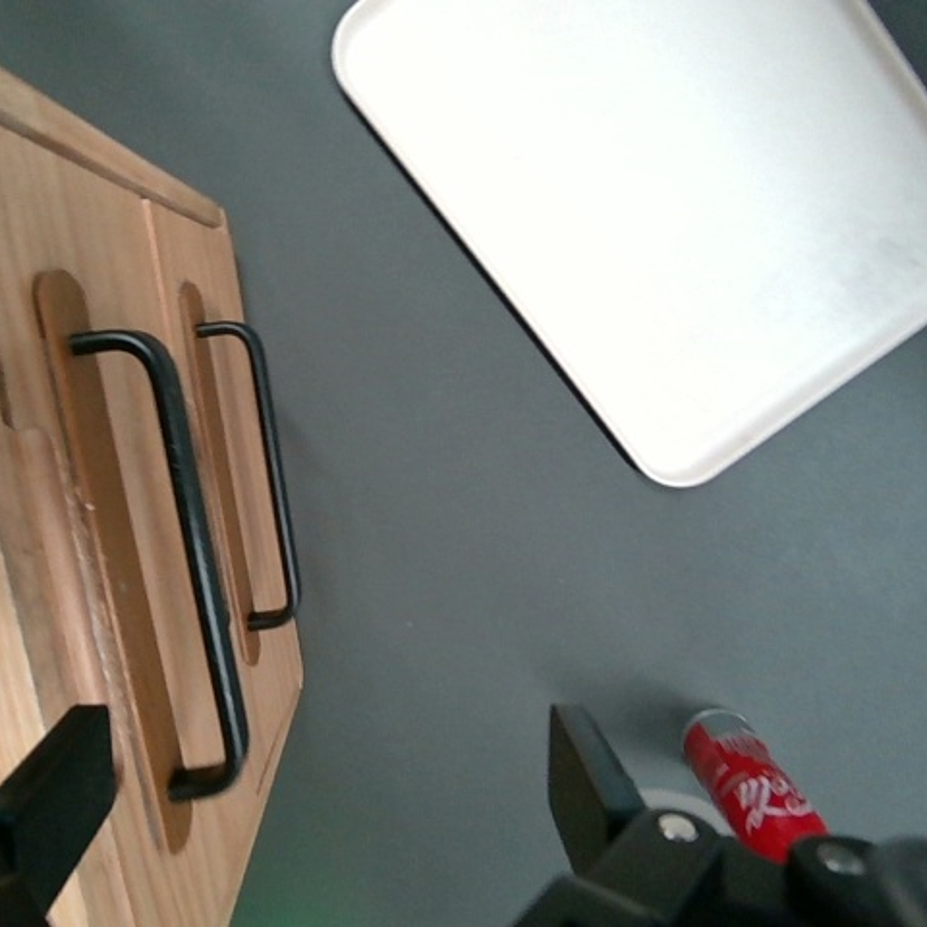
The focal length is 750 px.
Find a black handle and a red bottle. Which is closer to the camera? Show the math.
Black handle: pixel (190, 783), depth ≈ 26.4 cm
Red bottle: pixel (769, 815), depth ≈ 43.8 cm
Compare the depths: 26.4 < 43.8
Closer: black handle
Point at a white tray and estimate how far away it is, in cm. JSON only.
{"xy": [717, 194], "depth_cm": 47.5}
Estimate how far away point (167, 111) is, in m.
0.486
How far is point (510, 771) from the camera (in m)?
0.567
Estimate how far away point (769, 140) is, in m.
0.466
